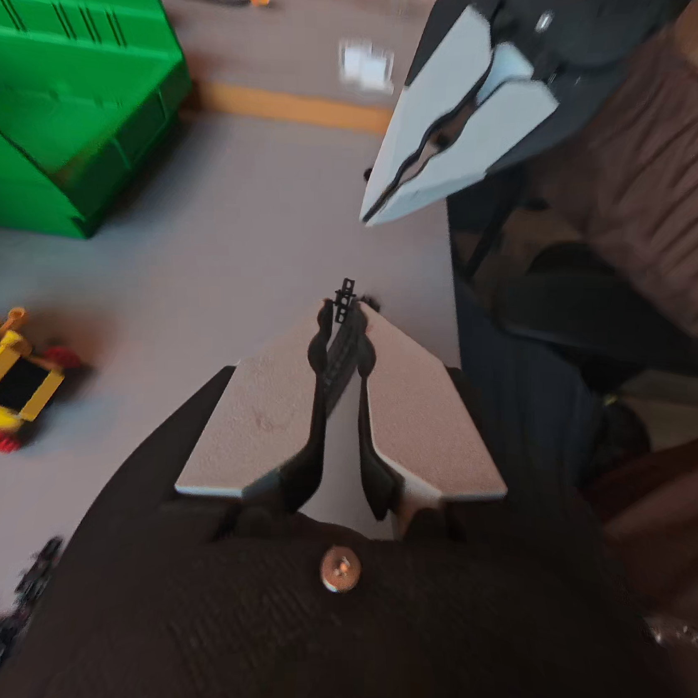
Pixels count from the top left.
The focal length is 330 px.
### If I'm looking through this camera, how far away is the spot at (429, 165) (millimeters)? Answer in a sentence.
Relative to the camera, the spot at (429, 165) sits at a depth of 167 millimeters.

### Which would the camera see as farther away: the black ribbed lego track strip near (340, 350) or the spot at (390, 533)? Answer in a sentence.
Between the black ribbed lego track strip near (340, 350) and the spot at (390, 533), the object deeper in the scene is the black ribbed lego track strip near (340, 350).

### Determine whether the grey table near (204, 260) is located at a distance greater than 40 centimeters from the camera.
no

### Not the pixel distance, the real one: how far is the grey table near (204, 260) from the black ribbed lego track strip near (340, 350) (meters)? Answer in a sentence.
Measured in 3D, the distance from the grey table near (204, 260) to the black ribbed lego track strip near (340, 350) is 0.127 meters.

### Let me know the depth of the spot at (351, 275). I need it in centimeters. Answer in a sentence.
Relative to the camera, the spot at (351, 275) sits at a depth of 25.6 centimeters.

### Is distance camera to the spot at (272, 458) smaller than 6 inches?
yes

